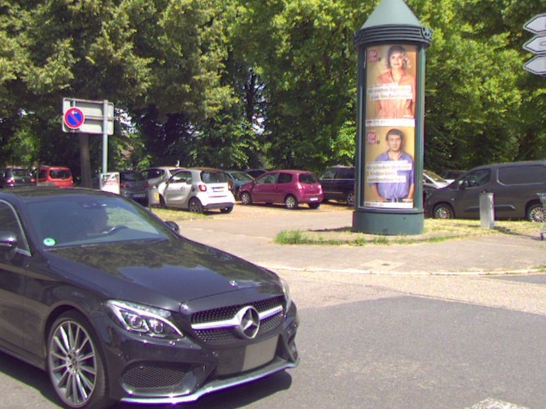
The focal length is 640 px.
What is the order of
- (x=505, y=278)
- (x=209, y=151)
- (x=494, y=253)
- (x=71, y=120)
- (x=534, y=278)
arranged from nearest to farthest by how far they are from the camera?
(x=534, y=278) < (x=505, y=278) < (x=494, y=253) < (x=71, y=120) < (x=209, y=151)

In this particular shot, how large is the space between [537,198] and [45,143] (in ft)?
93.9

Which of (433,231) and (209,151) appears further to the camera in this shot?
(209,151)

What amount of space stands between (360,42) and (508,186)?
7.58m

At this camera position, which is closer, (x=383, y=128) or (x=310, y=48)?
(x=383, y=128)

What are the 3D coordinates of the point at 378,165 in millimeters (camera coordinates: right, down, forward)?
(2236, -827, 14465)

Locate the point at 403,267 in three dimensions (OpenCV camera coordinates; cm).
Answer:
(213, 101, 1133)

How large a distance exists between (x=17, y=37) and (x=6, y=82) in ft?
5.22

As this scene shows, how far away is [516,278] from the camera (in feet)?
34.2

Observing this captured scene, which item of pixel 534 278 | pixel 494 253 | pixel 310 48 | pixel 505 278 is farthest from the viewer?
pixel 310 48

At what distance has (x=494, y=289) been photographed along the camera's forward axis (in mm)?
9253

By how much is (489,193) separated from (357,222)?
3.67 meters

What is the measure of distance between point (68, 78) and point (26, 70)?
1650 millimetres

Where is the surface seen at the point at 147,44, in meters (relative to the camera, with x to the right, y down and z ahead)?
(-4.59, -5.68, 22.95)

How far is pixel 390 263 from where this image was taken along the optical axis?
38.1 ft

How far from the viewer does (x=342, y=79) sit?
104 feet

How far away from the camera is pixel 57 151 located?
38604 millimetres

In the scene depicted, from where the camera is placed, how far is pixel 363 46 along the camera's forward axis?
1458cm

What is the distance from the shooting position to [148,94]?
22139 millimetres

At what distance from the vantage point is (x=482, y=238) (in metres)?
14.5

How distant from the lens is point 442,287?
9.34 metres

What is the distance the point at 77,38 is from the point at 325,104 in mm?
15129

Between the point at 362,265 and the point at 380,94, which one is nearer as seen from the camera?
the point at 362,265
